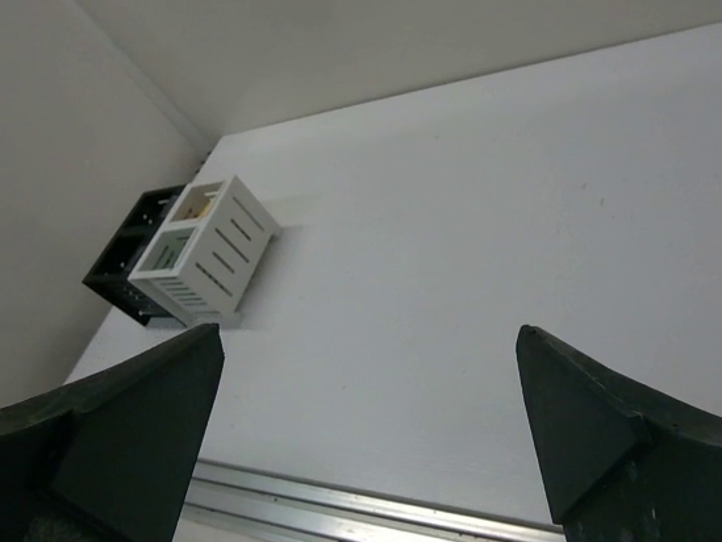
### which one closer to camera, the spot at (280, 171) or the spot at (187, 175)?
spot at (280, 171)

### Determine the distance from the spot at (371, 209) to the spot at (187, 175). In centimeters, please. Number only.
59.0

### Give the depth of the spot at (275, 95) relative to the camera. In centimeters, please. Number only.
106.9

### What is the Euclidean distance between the spot at (134, 84) and the spot at (280, 171)? In centimeters, please. Number only.
39.7

### Any idea how far the spot at (698, 493) is from the spot at (470, 0)? In centimeters, please. Number only.
87.2

